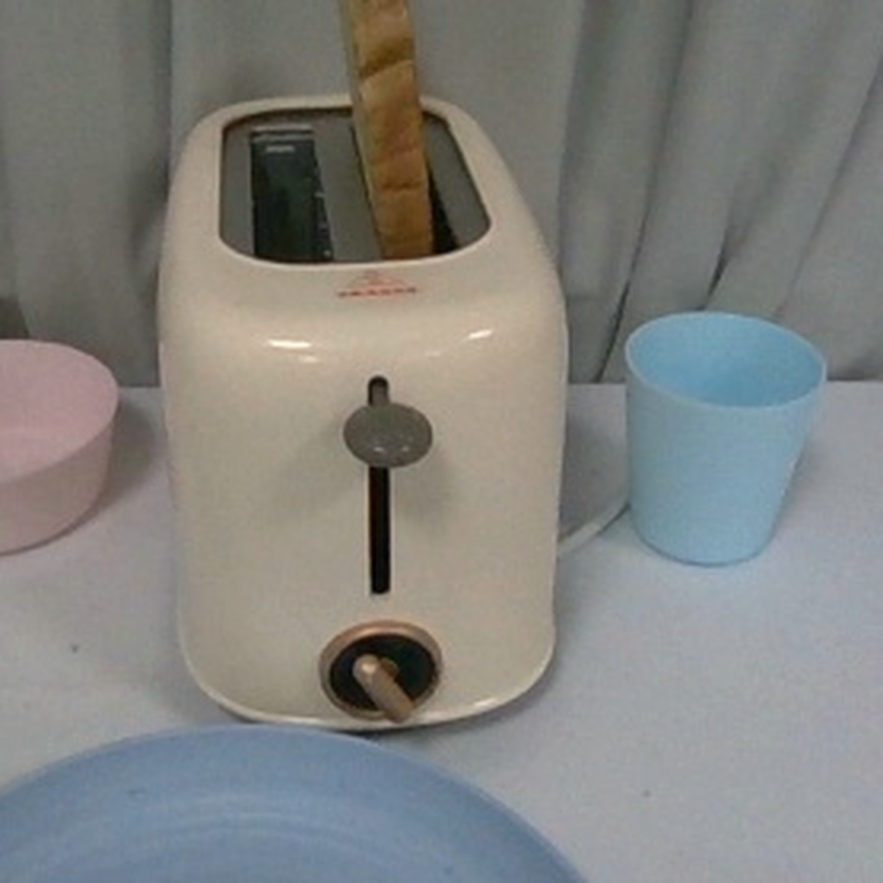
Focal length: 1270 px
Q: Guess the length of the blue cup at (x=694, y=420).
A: 10.2 centimeters.
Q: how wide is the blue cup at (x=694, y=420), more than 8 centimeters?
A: Nope.
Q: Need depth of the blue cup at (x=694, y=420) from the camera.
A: 47.8 centimeters.
